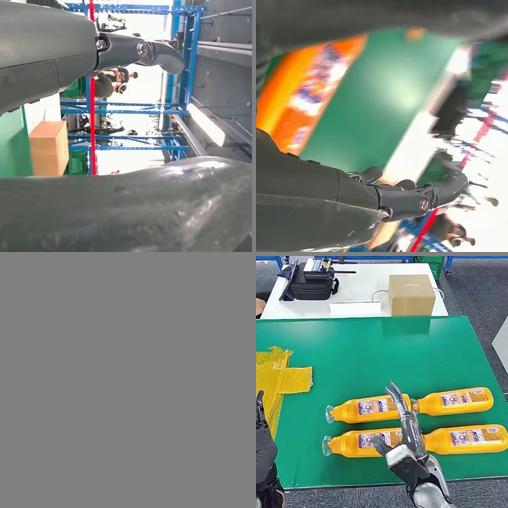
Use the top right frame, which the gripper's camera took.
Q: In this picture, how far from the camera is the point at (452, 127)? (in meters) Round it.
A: 1.12 meters
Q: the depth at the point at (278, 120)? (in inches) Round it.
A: 13 inches
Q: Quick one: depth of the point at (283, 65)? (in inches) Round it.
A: 13 inches
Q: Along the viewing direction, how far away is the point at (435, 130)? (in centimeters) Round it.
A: 115 centimeters
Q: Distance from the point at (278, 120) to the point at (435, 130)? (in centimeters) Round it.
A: 93 centimeters
